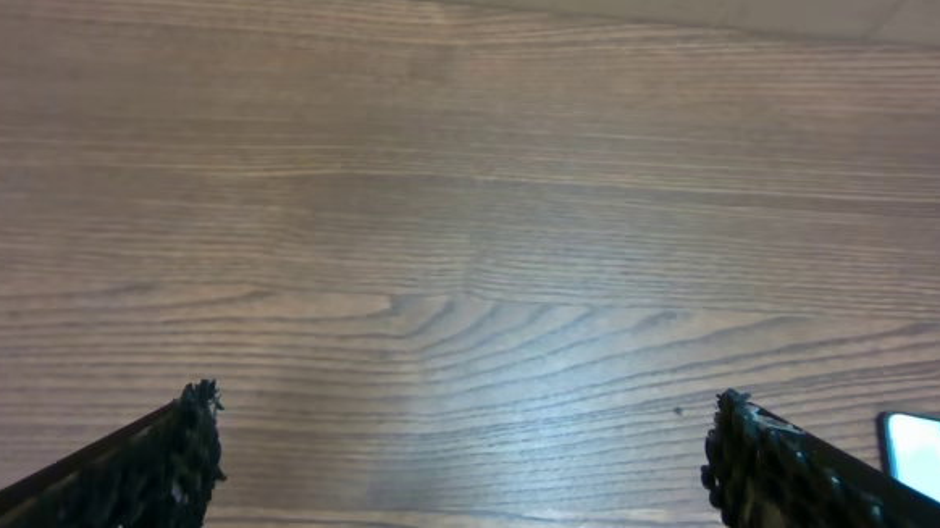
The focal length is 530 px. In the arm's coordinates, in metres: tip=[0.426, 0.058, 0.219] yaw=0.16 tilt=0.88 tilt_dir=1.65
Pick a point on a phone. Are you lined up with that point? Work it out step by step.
Phone: at (934, 448)
Where the gripper would land, going straight down: (430, 456)
Offset right in the picture ≈ 0.308 m
Offset up in the picture ≈ 0.006 m
Picture right, in the arm's axes = (cos(yaw), sin(yaw)) = (cos(0.16), sin(0.16)) = (0.987, 0.159)
Picture up, in the arm's axes = (-sin(yaw), cos(yaw)) = (-0.159, 0.987)
Move = offset right · picture right + offset up · picture up = 0.308 · (0.987, 0.159) + 0.006 · (-0.159, 0.987) = (0.303, 0.055) m
Goal = tip + move = (0.426, 0.058) + (0.303, 0.055) = (0.729, 0.113) m
Distance to move = √(0.303² + 0.055²) = 0.308 m
Lined up (within 0.02 m)? 0.308 ≥ 0.02, so no
